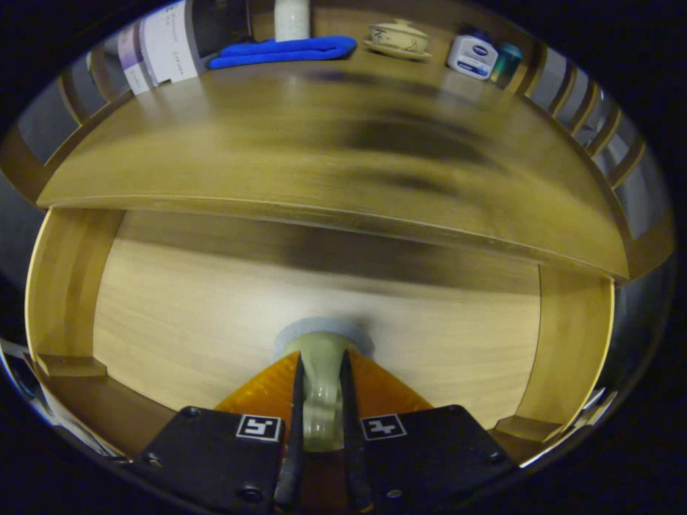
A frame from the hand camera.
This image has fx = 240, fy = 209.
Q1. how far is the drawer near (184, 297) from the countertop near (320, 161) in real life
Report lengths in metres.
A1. Just about 0.185 metres.

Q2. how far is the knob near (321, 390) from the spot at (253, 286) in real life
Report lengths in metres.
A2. Just about 0.121 metres.

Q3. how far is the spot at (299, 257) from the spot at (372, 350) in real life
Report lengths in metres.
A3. Just about 0.110 metres.

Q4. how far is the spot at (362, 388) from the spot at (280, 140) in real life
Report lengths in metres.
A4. Just about 0.138 metres.

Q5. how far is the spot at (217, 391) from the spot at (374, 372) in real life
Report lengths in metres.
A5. Just about 0.142 metres.

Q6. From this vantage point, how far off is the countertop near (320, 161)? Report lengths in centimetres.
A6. Maybe 9.4 centimetres.

